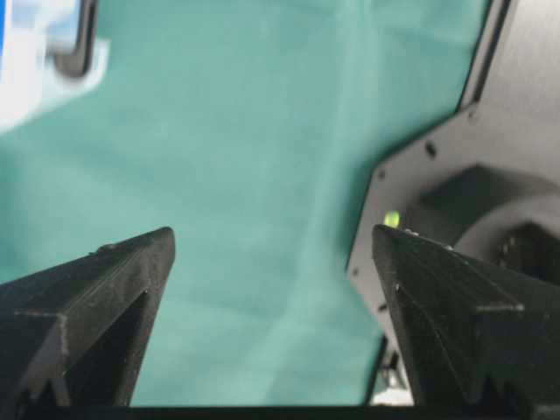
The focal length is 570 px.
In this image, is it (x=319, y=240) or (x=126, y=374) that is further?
(x=319, y=240)

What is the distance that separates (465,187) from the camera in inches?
16.05

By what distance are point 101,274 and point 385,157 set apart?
34.4 cm

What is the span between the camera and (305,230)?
0.45 meters

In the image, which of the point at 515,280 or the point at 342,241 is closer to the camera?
the point at 515,280

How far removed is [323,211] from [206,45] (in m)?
0.15

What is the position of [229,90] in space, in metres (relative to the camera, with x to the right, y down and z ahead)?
(-0.034, -0.092, 0.411)

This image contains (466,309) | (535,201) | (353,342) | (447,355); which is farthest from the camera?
(353,342)

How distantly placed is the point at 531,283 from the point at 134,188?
1.186 feet

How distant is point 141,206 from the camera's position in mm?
435

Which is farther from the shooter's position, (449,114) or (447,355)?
(449,114)

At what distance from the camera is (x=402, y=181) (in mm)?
419

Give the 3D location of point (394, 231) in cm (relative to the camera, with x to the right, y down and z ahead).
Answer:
(3.0, 0.3, 14.5)

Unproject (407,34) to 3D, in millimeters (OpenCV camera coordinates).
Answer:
(93, -131, 405)

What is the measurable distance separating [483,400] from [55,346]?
70 mm

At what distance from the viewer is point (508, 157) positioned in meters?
0.40

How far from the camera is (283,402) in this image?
0.50m

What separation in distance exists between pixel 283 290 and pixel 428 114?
7.03 inches

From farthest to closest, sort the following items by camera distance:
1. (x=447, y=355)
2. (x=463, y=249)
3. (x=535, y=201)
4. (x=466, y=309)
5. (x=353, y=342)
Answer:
(x=353, y=342)
(x=463, y=249)
(x=535, y=201)
(x=447, y=355)
(x=466, y=309)

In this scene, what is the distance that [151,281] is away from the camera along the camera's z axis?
0.14 m

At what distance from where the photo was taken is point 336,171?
434mm

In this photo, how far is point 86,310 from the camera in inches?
3.96

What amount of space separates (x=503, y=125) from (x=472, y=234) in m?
0.09
